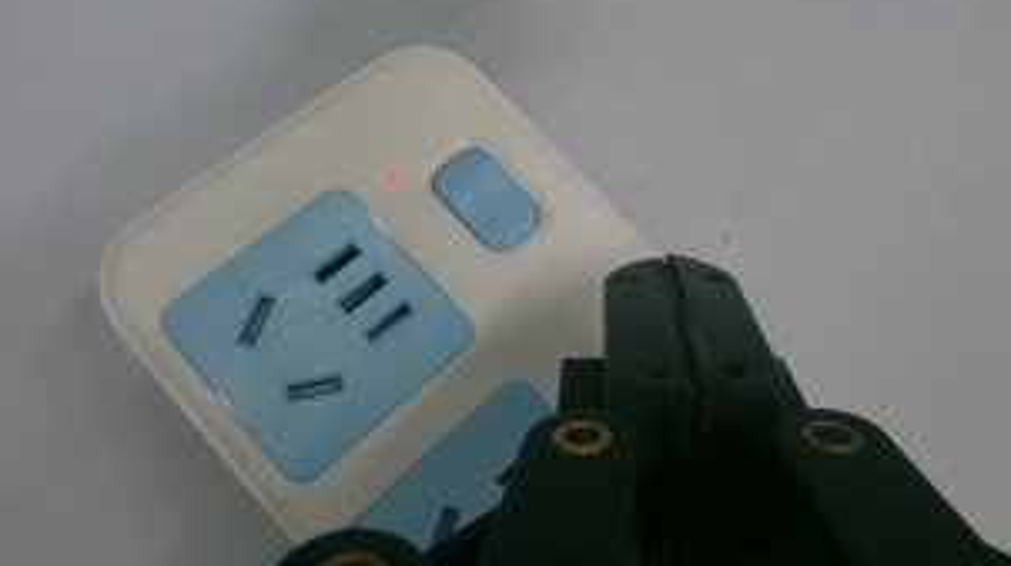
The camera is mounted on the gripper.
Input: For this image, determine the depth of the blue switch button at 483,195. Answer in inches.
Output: 4.8 inches
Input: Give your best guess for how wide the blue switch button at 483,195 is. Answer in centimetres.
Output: 1.1 centimetres
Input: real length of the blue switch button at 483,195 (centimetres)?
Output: 1.8 centimetres
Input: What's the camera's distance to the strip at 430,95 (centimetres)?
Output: 12.6 centimetres
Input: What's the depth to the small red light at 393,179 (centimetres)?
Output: 11.9 centimetres
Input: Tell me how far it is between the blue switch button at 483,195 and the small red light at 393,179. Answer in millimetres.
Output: 15 millimetres
